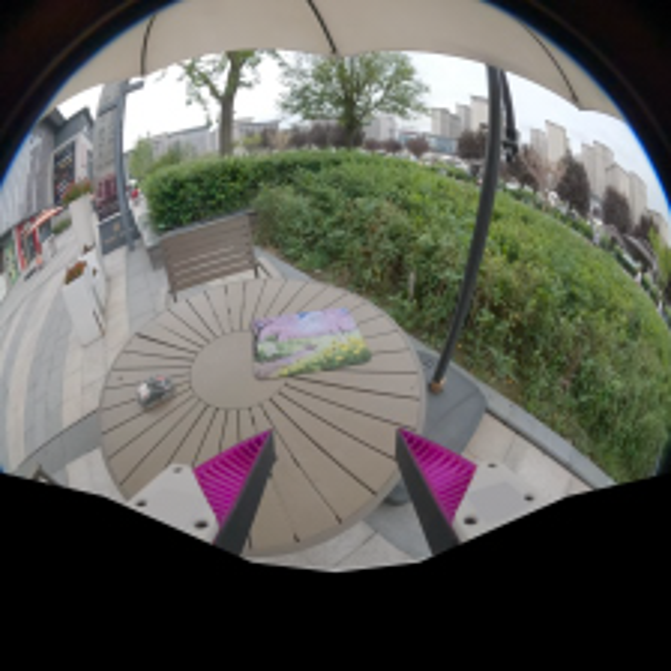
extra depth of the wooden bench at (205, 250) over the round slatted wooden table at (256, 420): 71.5 centimetres
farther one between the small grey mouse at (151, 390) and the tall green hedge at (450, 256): the tall green hedge
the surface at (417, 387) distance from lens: 53.0 centimetres
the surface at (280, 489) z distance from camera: 36.9 centimetres
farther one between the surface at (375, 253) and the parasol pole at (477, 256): the surface at (375, 253)
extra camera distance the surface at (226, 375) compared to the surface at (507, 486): 47.4 centimetres
